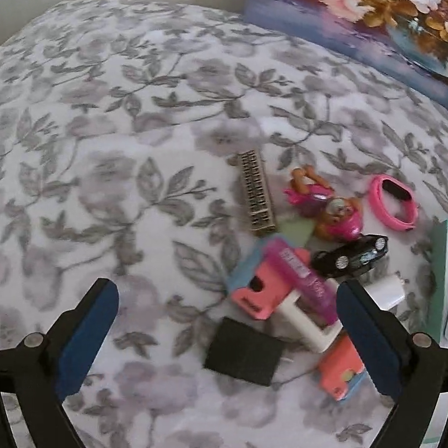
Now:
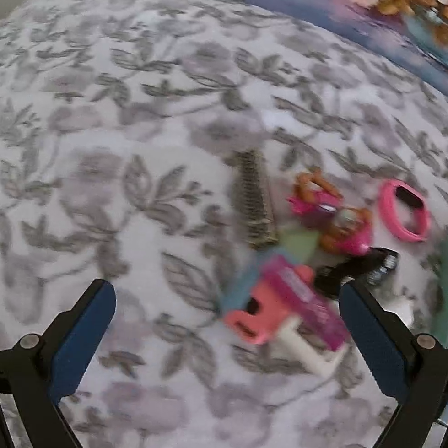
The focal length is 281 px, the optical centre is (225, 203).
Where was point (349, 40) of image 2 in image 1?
[339, 53]
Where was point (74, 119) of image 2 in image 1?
[90, 127]
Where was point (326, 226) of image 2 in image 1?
[320, 215]
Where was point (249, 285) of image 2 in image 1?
[253, 267]
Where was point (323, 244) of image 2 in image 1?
[318, 230]
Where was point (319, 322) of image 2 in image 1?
[317, 297]
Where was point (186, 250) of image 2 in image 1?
[194, 238]
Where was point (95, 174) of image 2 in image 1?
[111, 174]
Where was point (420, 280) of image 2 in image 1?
[412, 265]
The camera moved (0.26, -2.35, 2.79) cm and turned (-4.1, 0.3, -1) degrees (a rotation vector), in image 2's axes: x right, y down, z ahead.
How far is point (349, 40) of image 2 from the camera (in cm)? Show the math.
Match in image 1: (339, 53)
Lens distortion: too large to triangulate
Depth ≈ 33.8 cm
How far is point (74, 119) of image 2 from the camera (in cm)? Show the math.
Match in image 1: (90, 127)
Lens distortion: too large to triangulate
Depth ≈ 25.5 cm
